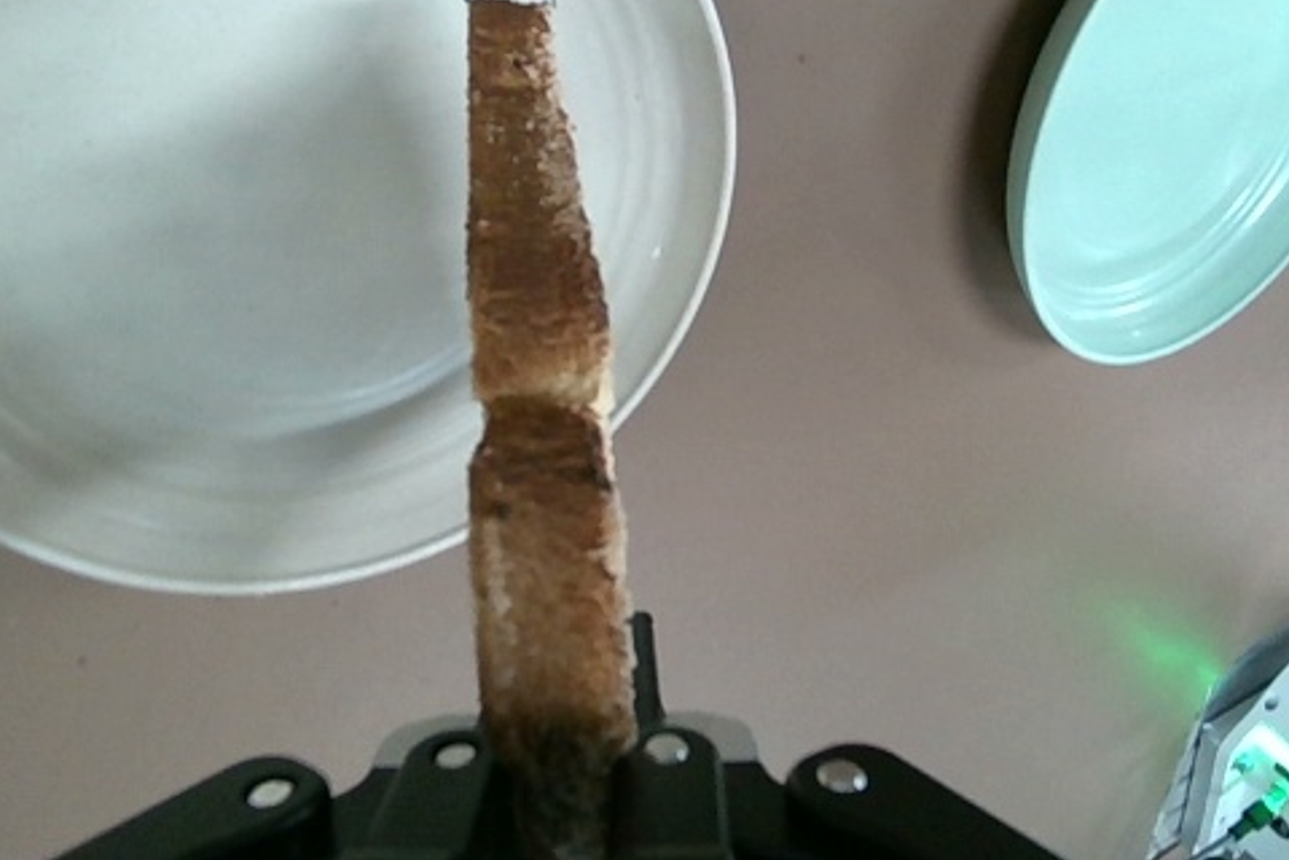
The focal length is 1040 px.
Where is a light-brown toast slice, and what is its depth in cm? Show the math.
Location: (533, 307)
Edges: (471, 459), (610, 450)
Span in pixels = sqrt((610 - 471)**2 + (459 - 450)**2) = 139 px
Real span ~ 1.6 cm
Distance = focal length * real span / span in pixels = 1040 * 1.6 / 139 = 12.0 cm
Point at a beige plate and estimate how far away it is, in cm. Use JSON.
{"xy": [130, 162], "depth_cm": 21.8}
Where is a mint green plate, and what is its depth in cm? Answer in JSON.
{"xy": [1220, 79], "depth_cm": 39.5}
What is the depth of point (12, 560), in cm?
25.6
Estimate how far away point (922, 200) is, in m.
0.354
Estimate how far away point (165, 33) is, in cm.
21.4
